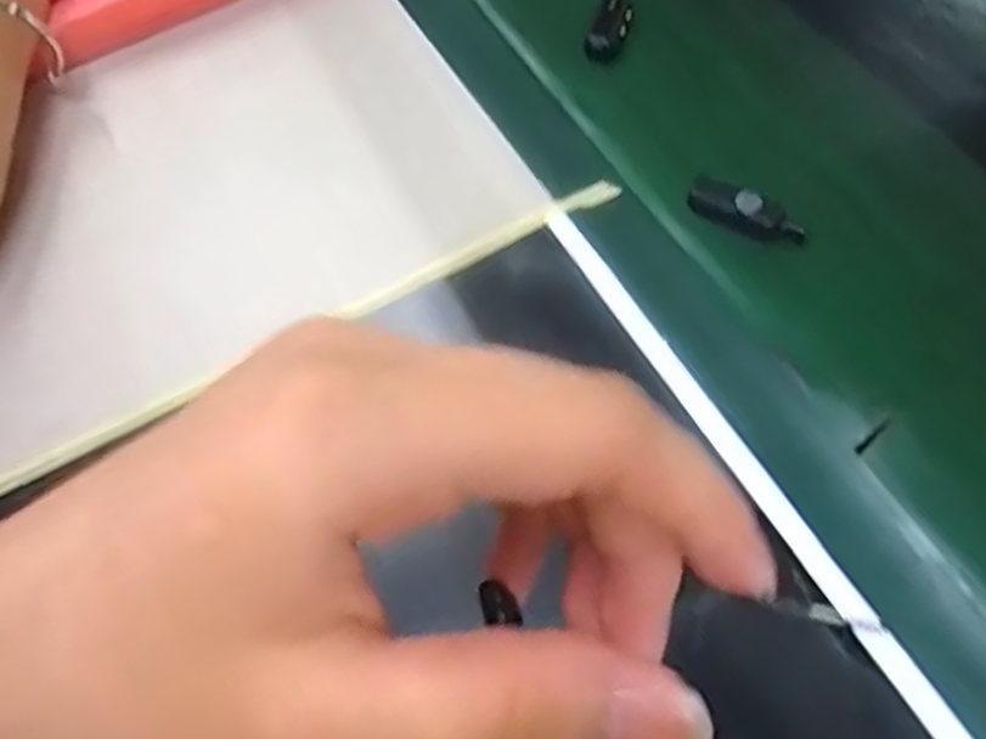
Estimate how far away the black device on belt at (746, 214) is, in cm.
42.4
